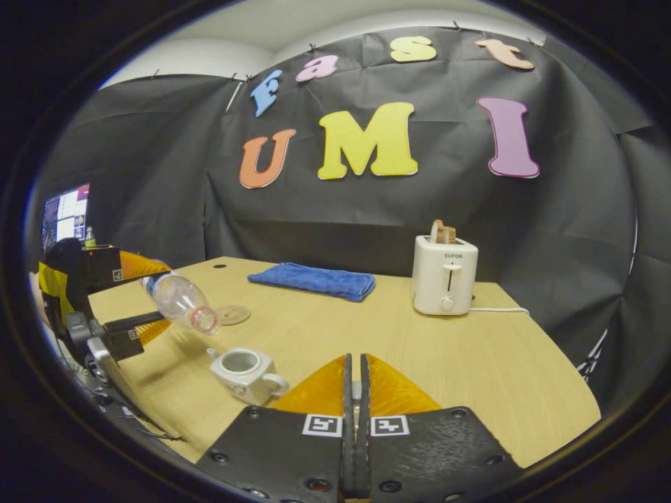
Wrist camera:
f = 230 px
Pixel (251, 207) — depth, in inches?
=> 37.0 inches
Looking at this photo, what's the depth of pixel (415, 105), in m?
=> 0.545 meters
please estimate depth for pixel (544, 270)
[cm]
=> 42.0 centimeters
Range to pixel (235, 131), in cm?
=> 102.8 centimeters
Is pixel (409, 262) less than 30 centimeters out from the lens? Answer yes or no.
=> no
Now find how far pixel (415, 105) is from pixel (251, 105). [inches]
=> 39.2 inches
